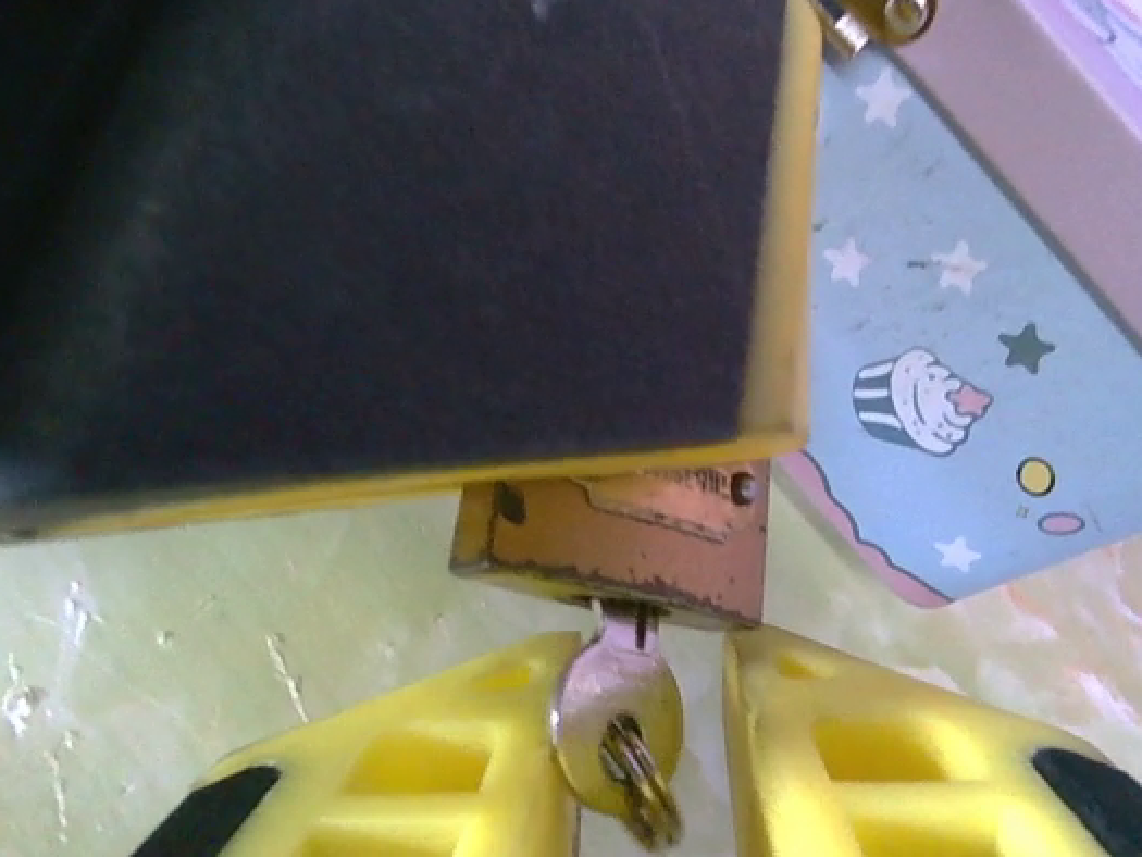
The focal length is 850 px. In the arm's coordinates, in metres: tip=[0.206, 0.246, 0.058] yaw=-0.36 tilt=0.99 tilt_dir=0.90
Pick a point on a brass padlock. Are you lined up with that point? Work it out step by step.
Brass padlock: pixel (673, 540)
Where the gripper would land if lowered vertically: (655, 668)
Gap right in the image ≈ -0.009 m, ignoring height (the point only appears right of the landing spot because of the viewpoint)
Gap up in the image ≈ 0.009 m
Image right, in the arm's axes = (cos(yaw), sin(yaw)) = (cos(-0.36), sin(-0.36)) = (0.936, -0.352)
Image up, in the arm's axes = (-sin(yaw), cos(yaw)) = (0.352, 0.936)
Move = gap right × image right + gap up × image up = -0.009 × (0.936, -0.352) + 0.009 × (0.352, 0.936) = (-0.005, 0.012) m
New position = tip + move = (0.206, 0.246) + (-0.005, 0.012) = (0.201, 0.258) m
Distance to move = √((-0.005)² + 0.012²) = 0.013 m
Lined up (within 0.02 m)? 0.013 < 0.02, so yes
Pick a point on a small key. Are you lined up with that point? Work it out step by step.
Small key: pixel (616, 714)
Where the gripper would land if lowered vertically: (655, 668)
Gap right in the image ≈ -0.012 m
Gap up in the image ≈ -0.006 m
Image right, in the arm's axes = (cos(yaw), sin(yaw)) = (cos(-0.36), sin(-0.36)) = (0.936, -0.352)
Image up, in the arm's axes = (-sin(yaw), cos(yaw)) = (0.352, 0.936)
Move = gap right × image right + gap up × image up = -0.012 × (0.936, -0.352) + (-0.006) × (0.352, 0.936) = (-0.013, -0.001) m
New position = tip + move = (0.206, 0.246) + (-0.013, -0.001) = (0.193, 0.245) m
Distance to move = √((-0.013)² + (-0.001)²) = 0.013 m
Lined up (within 0.02 m)? 0.013 < 0.02, so yes
